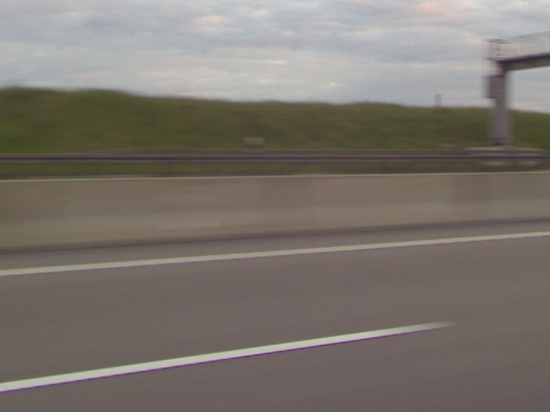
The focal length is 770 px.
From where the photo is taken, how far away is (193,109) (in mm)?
36312

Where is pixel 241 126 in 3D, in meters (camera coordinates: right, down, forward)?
(-1.55, -3.65, 36.29)

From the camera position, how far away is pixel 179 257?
29.5 feet

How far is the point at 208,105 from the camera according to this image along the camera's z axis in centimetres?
3701

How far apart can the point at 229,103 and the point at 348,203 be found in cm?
2713

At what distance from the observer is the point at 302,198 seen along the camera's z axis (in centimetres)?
1109

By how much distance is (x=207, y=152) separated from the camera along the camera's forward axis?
110 ft

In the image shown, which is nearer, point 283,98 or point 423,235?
point 423,235

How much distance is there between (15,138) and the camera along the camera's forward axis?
3056 centimetres

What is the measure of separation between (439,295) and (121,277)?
10.3 ft

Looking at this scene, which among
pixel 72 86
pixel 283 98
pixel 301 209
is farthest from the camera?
pixel 283 98

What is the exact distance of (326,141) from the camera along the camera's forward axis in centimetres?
3740

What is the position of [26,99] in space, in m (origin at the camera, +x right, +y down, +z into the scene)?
(-10.49, -4.36, 32.98)

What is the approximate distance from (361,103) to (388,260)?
34959 mm

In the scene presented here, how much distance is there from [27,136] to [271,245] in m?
23.5

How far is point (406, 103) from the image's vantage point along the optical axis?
146 feet

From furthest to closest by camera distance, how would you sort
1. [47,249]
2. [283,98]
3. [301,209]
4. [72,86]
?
[283,98], [72,86], [301,209], [47,249]

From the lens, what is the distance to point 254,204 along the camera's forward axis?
1077 cm

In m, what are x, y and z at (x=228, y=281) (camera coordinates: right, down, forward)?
(-0.45, 0.70, 7.65)

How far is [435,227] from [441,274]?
3.90m

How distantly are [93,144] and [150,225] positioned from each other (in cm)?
2279

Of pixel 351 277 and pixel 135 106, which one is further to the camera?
pixel 135 106

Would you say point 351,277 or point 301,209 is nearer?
point 351,277
